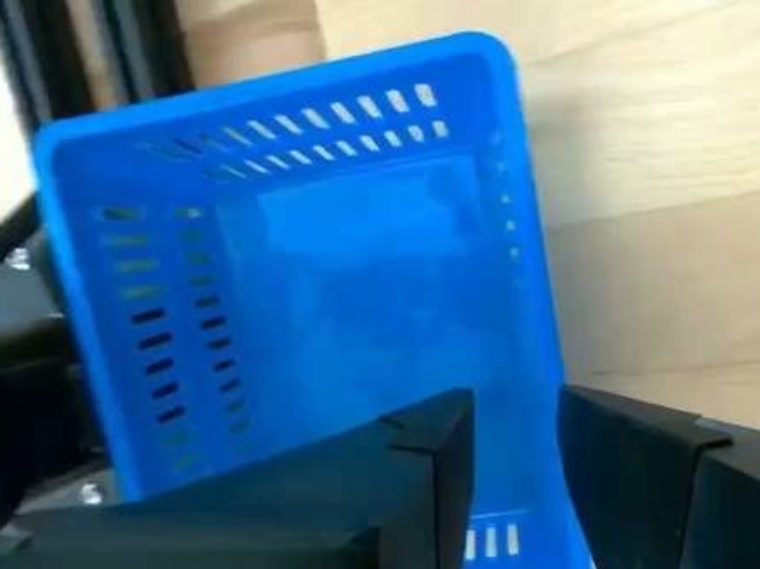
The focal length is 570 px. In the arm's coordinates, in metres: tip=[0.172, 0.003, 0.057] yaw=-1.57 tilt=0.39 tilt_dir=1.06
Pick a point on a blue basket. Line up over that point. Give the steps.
Blue basket: pixel (313, 261)
Spot straight below the gripper: (573, 337)
Offset right in the picture ≈ -0.092 m
Offset up in the picture ≈ 0.025 m
Picture right, in the arm's axes = (cos(yaw), sin(yaw)) = (cos(-1.57), sin(-1.57)) = (0.001, -1.000)
Picture up, in the arm's axes = (-sin(yaw), cos(yaw)) = (1.000, 0.001)
Move = offset right × picture right + offset up × picture up = -0.092 × (0.001, -1.000) + 0.025 × (1.000, 0.001) = (0.025, 0.092) m
New position = tip + move = (0.172, 0.003) + (0.025, 0.092) = (0.197, 0.095) m
Length of the move = √(0.025² + 0.092²) = 0.095 m
Lined up to begin with (within 0.02 m)? 0.095 ≥ 0.02, so no
